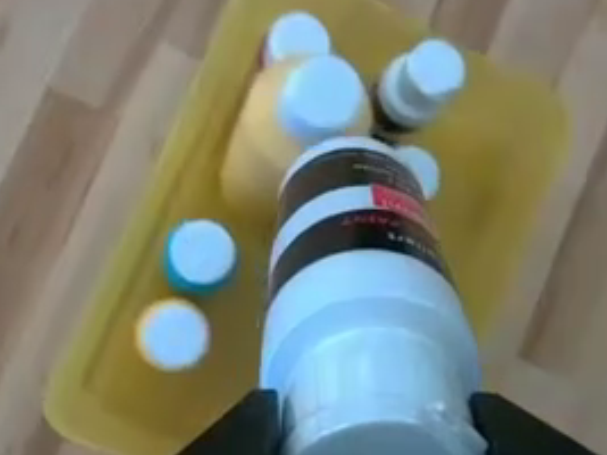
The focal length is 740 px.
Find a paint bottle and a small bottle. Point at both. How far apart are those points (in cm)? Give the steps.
Paint bottle: at (369, 346), depth ≈ 10.1 cm
Small bottle: at (419, 85), depth ≈ 33.2 cm
Gap in the image plane ≈ 11.4 cm
Depth gap = 33.2 − 10.1 = 23.1 cm
Distance = √(gap in the image plane² + depth gap²) = √(11.4² + 23.1²) = 25.8 cm
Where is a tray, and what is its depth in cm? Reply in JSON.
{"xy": [489, 130], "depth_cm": 43.9}
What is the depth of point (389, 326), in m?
0.10
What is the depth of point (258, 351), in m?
0.42
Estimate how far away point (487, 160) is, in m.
0.44
